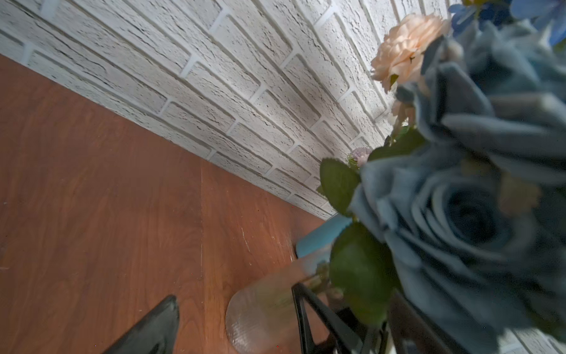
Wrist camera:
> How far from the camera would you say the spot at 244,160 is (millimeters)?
580 mm or so.
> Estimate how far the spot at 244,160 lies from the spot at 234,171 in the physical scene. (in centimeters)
It comes to 4.3 cm.
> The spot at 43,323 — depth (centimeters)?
18.3 cm from the camera.
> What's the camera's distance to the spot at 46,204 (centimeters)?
I'd say 23.7 cm.
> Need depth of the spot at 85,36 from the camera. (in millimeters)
335 mm, roughly.
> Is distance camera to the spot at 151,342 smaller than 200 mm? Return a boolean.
true
